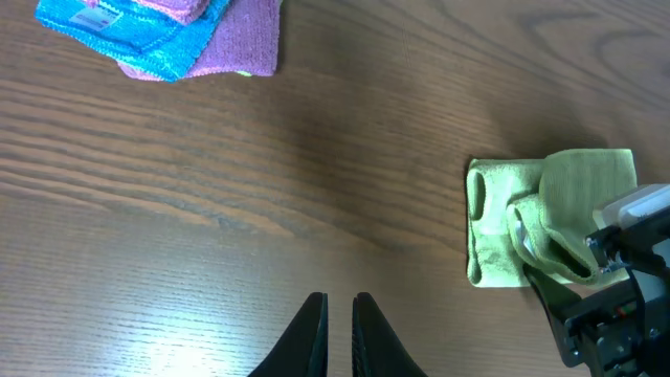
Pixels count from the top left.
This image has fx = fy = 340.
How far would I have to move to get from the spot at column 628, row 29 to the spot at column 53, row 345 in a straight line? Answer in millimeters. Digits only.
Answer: 621
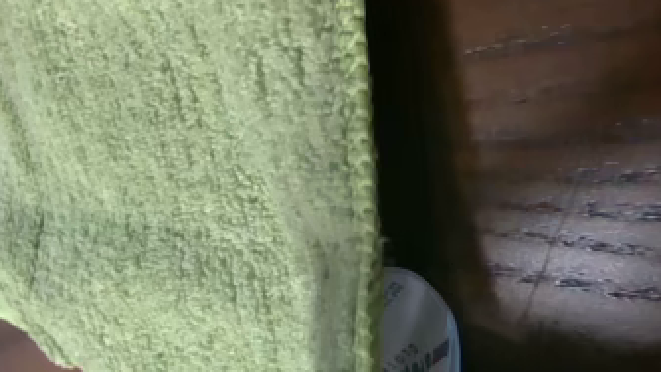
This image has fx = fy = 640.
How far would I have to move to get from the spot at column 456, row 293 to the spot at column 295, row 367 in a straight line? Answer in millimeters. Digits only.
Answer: 35
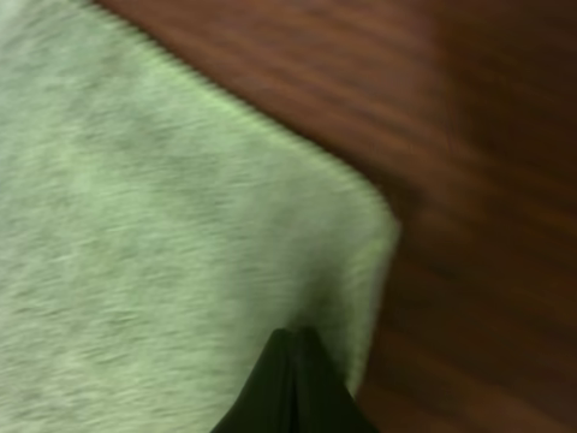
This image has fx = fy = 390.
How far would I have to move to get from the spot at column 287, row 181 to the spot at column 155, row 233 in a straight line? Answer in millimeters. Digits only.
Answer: 38
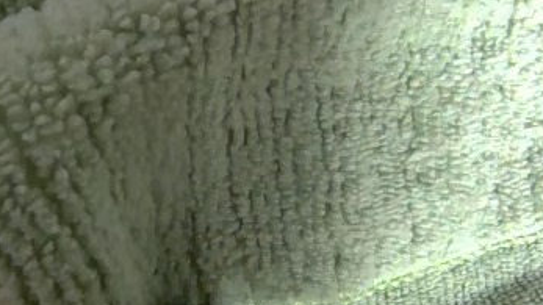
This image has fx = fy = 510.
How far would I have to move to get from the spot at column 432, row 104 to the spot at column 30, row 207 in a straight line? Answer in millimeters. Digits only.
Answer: 67
